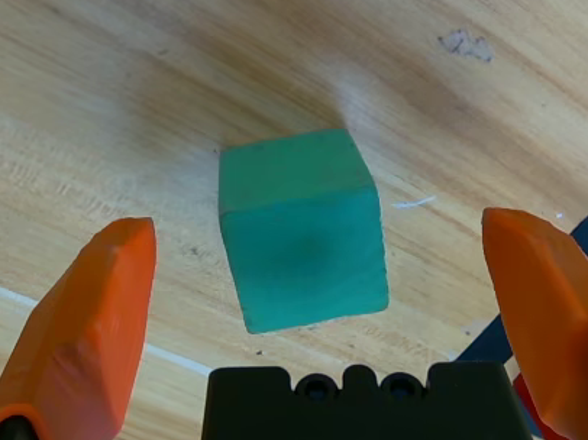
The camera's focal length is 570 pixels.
Operator: What gripper opening do I need for the green cube? Answer in cm. Roughly is fine. Number only.
Robot: 4
